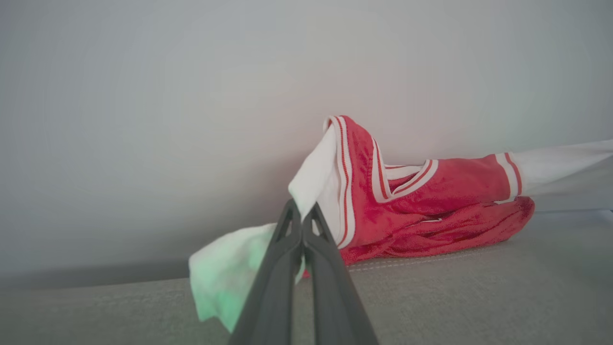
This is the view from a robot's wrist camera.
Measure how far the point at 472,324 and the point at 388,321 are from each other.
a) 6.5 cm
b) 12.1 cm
a) 6.5 cm
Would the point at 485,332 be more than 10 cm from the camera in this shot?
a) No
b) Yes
b) Yes
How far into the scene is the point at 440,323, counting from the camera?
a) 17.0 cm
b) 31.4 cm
a) 17.0 cm
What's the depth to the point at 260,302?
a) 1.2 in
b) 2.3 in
b) 2.3 in
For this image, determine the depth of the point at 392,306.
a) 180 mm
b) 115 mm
a) 180 mm
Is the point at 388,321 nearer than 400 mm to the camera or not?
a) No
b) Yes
b) Yes
